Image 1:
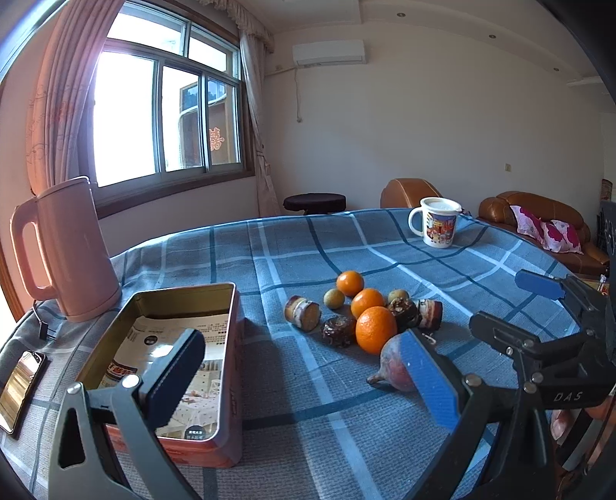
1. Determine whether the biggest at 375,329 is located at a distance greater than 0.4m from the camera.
No.
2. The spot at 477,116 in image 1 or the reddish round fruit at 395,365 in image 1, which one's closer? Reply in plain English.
The reddish round fruit at 395,365 in image 1 is closer.
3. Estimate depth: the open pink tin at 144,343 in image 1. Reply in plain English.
It's about 0.227m away.
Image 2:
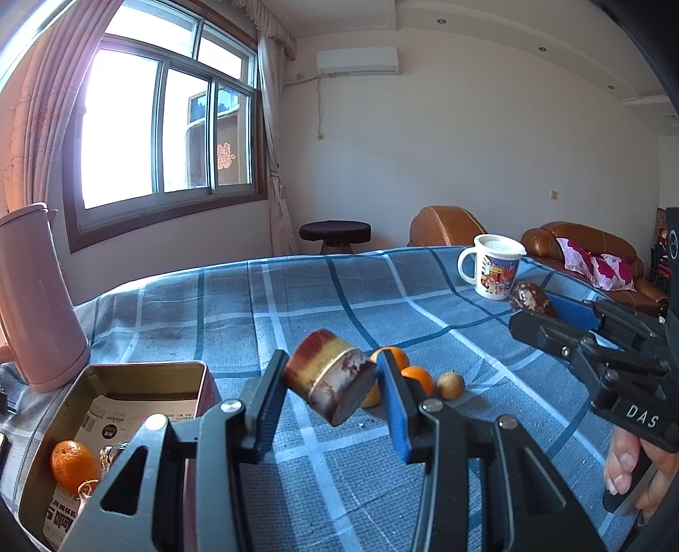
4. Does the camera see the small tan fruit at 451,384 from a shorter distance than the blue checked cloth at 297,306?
Yes.
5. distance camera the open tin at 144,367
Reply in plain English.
Roughly 0.183m from the viewpoint.
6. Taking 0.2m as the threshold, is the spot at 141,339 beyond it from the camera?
Yes.
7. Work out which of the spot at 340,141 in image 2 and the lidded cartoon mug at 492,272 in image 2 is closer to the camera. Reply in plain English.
Should be the lidded cartoon mug at 492,272 in image 2.
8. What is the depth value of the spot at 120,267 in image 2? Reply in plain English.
It's roughly 0.888m from the lens.
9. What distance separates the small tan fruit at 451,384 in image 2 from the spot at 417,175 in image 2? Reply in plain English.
Straight line: 2.396m.
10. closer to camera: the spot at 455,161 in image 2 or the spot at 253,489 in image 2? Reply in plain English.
The spot at 253,489 in image 2 is in front.
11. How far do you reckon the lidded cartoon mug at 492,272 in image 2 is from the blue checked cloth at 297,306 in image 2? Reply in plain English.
Estimated: 0.325m.
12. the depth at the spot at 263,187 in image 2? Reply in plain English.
It's roughly 2.184m from the lens.
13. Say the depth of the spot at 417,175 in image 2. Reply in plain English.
Approximately 2.177m.
